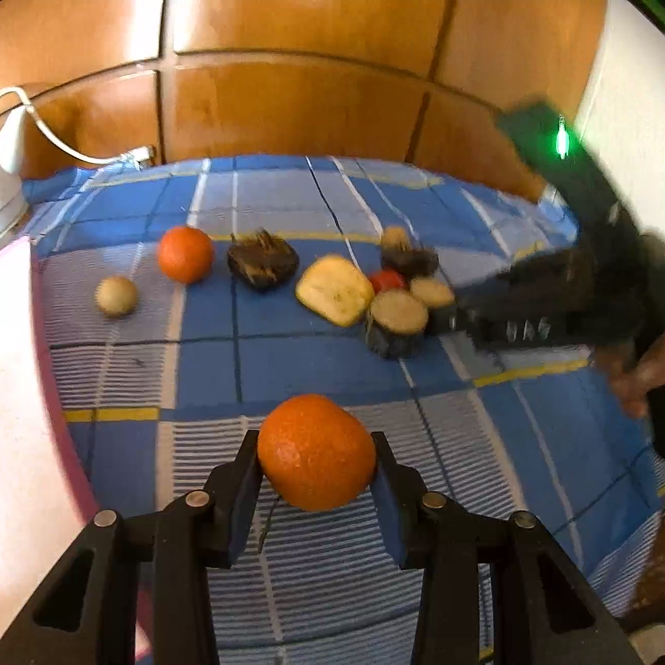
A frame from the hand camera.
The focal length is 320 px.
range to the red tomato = 20.1 centimeters
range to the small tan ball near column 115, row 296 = 16.0 centimeters
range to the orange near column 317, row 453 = 9.3 centimeters
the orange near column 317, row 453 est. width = 4.0 centimeters
